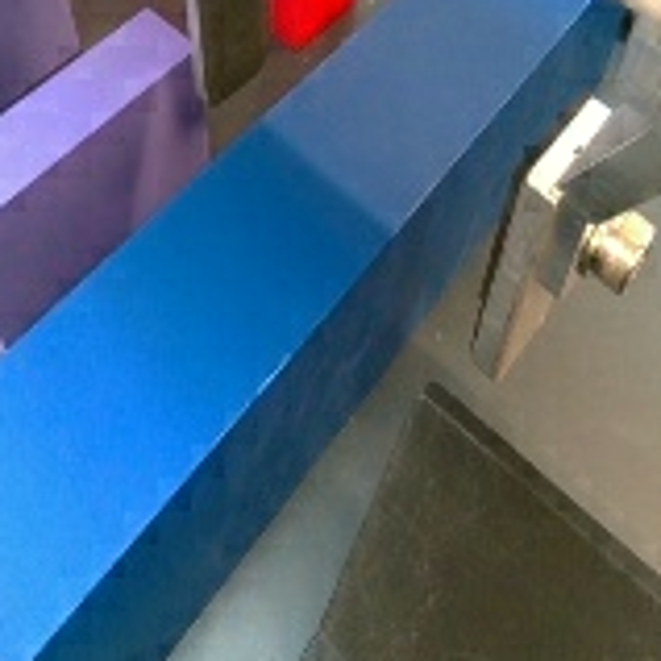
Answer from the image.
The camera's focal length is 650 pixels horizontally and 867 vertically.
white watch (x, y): No white watch in view.
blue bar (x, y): (263, 342)
